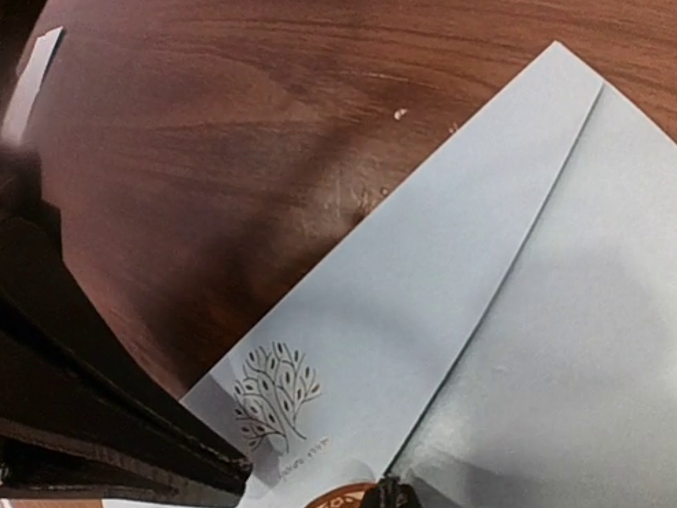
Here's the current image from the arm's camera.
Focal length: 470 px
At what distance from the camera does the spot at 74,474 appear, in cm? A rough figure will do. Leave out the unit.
10
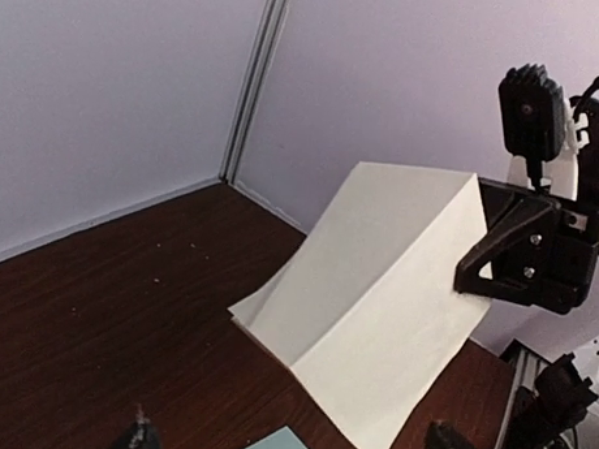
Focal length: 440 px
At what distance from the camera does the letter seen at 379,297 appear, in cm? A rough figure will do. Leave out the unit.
18
